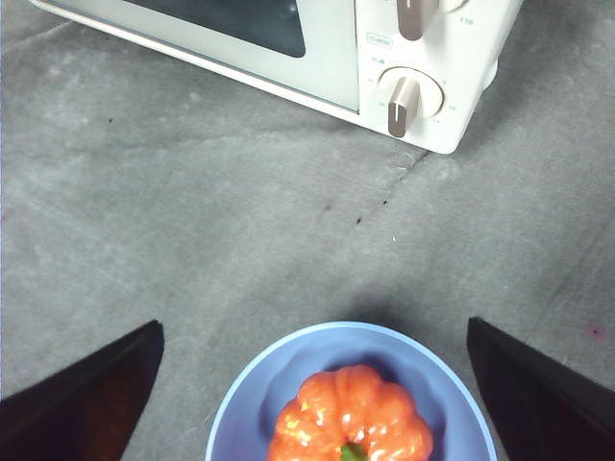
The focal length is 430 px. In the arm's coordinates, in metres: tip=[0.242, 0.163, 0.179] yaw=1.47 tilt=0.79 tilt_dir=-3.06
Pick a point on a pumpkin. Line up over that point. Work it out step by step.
Pumpkin: pixel (351, 418)
Spot straight below the gripper: (350, 368)
Error right in the picture ≈ 0.000 m
Error up in the picture ≈ -0.022 m
Picture right, in the arm's axes = (cos(yaw), sin(yaw)) = (cos(1.47), sin(1.47)) = (0.101, 0.995)
Picture up, in the arm's axes = (-sin(yaw), cos(yaw)) = (-0.995, 0.101)
Move = error right × picture right + error up × picture up = 0.000 × (0.101, 0.995) + (-0.022) × (-0.995, 0.101) = (0.022, -0.002) m
Goal = tip + move = (0.242, 0.163) + (0.022, -0.002) = (0.264, 0.161) m
Length of the move = √(0.022² + (-0.002)²) = 0.022 m
Lined up before the move (within 0.02 m)? 0.022 ≥ 0.02, so no
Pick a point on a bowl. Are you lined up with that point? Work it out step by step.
Bowl: pixel (404, 351)
Spot straight below the gripper: (350, 368)
Error right in the picture ≈ 0.027 m
Error up in the picture ≈ 0.010 m
Picture right, in the arm's axes = (cos(yaw), sin(yaw)) = (cos(1.47), sin(1.47)) = (0.101, 0.995)
Picture up, in the arm's axes = (-sin(yaw), cos(yaw)) = (-0.995, 0.101)
Move = error right × picture right + error up × picture up = 0.027 × (0.101, 0.995) + 0.010 × (-0.995, 0.101) = (-0.007, 0.028) m
Goal = tip + move = (0.242, 0.163) + (-0.007, 0.028) = (0.235, 0.191) m
Length of the move = √((-0.007)² + 0.028²) = 0.029 m
Lined up (within 0.02 m)? 0.029 ≥ 0.02, so no
